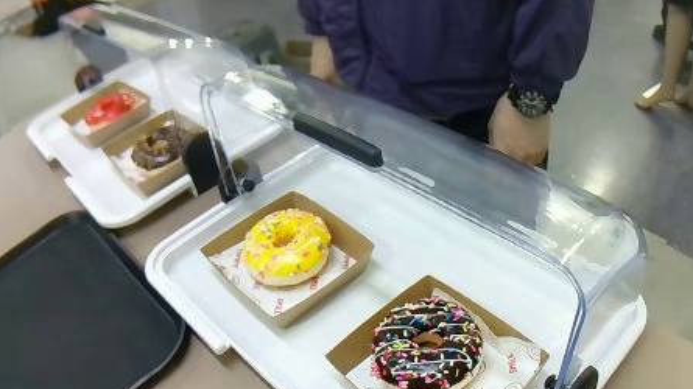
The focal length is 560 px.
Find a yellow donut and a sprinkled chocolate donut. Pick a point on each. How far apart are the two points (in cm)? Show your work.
Yellow donut: at (287, 248), depth ≈ 56.5 cm
Sprinkled chocolate donut: at (429, 341), depth ≈ 46.1 cm
Gap in the image plane ≈ 15.5 cm
Depth gap = 56.5 − 46.1 = 10.4 cm
Straight-line distance = √(gap in the image plane² + depth gap²) = √(15.5² + 10.4²) = 18.7 cm
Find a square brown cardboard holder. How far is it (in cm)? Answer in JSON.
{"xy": [349, 240], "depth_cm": 58.2}
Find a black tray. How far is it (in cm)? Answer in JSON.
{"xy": [58, 332], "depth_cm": 56.2}
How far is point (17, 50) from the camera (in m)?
2.081
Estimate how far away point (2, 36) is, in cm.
200.1
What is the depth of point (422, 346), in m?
0.459
